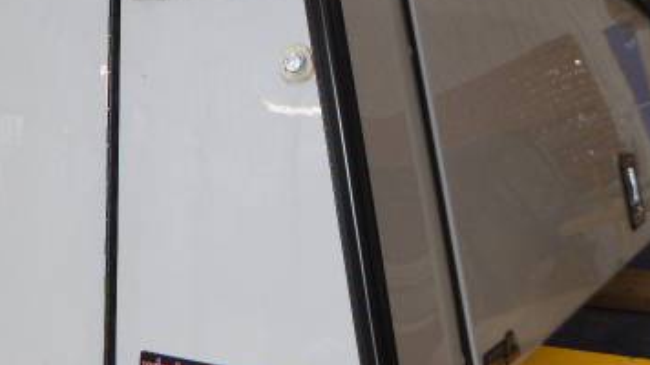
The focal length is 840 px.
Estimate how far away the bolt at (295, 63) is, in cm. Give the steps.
Edge pixels: (297, 45), (297, 82)
True size: about 2.2 cm
Size in pixels = 82 - 45 = 37 px
Depth = focal length * true size / size in pixels = 840 * 2.2 / 37 = 49.9 cm
